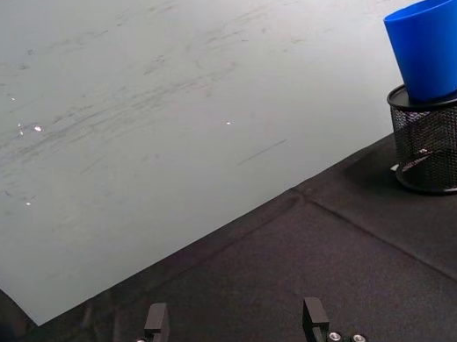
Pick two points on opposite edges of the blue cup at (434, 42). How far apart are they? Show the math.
Physical size ≈ 9.3 cm
Edge pixels: (421, 2), (451, 92)
Size in pixels = √((451 − 421)² + (92 − 2)²) = 95 px
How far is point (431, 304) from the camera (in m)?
0.250
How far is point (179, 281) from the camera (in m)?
0.381
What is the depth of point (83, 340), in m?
0.353
